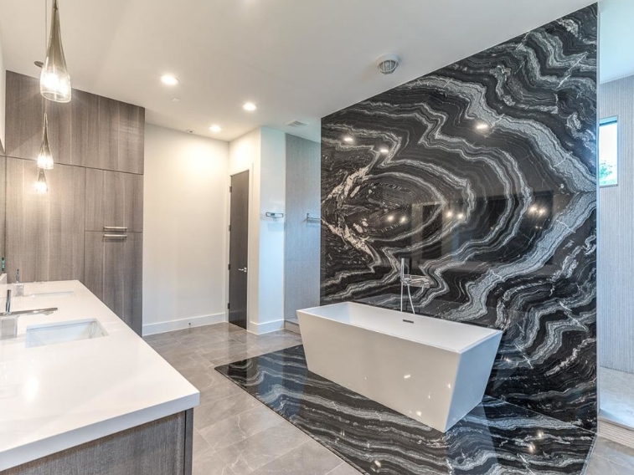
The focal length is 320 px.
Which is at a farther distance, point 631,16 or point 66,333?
point 631,16

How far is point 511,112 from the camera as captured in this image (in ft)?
8.73

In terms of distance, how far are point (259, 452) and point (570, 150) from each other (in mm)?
3002

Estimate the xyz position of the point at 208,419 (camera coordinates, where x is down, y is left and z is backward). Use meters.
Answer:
(1.35, 0.80, -2.41)

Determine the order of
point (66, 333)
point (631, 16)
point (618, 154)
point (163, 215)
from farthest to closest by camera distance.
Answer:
point (163, 215) > point (618, 154) > point (631, 16) > point (66, 333)

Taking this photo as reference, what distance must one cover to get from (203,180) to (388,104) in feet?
9.71

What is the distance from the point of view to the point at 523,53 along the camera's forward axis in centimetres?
259

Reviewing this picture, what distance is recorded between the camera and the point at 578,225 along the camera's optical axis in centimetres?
234

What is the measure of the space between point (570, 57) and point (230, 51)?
8.65 ft

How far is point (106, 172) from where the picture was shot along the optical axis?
12.1ft

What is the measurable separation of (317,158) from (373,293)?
8.52ft

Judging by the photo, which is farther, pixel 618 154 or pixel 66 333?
pixel 618 154

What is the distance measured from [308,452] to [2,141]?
140 inches

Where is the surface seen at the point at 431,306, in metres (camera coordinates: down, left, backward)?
(0.67, -1.11, -3.14)

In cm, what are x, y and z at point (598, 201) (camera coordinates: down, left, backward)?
(-25, -197, -227)

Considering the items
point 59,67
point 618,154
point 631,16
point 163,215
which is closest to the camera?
point 59,67

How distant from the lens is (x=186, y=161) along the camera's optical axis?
190 inches

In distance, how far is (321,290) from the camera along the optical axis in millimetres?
4371

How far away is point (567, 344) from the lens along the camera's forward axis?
2359mm

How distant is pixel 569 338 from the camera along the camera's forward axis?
2352 millimetres

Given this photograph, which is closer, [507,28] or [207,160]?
[507,28]

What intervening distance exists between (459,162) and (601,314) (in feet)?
6.70

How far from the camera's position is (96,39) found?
2.63 m
